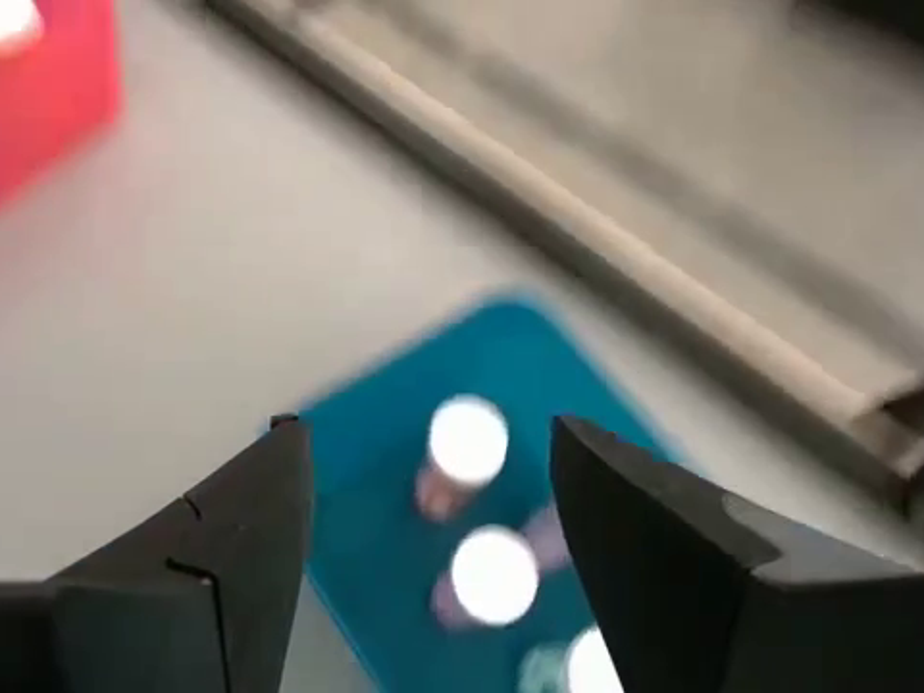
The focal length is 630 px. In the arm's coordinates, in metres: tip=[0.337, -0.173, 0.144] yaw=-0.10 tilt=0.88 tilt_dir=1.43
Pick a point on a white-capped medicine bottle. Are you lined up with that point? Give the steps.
White-capped medicine bottle: pixel (466, 441)
Spot straight below the gripper: (397, 580)
Error right in the picture ≈ 0.019 m
Error up in the picture ≈ 0.033 m
Picture right, in the arm's axes = (cos(yaw), sin(yaw)) = (cos(-0.10), sin(-0.10)) = (0.995, -0.100)
Picture up, in the arm's axes = (-sin(yaw), cos(yaw)) = (0.100, 0.995)
Move = error right · picture right + error up · picture up = 0.019 · (0.995, -0.100) + 0.033 · (0.100, 0.995) = (0.022, 0.031) m
Target = tip + move = (0.337, -0.173) + (0.022, 0.031) = (0.359, -0.142) m
Distance to move = √(0.022² + 0.031²) = 0.038 m
Lined up (within 0.02 m)? 0.038 ≥ 0.02, so no
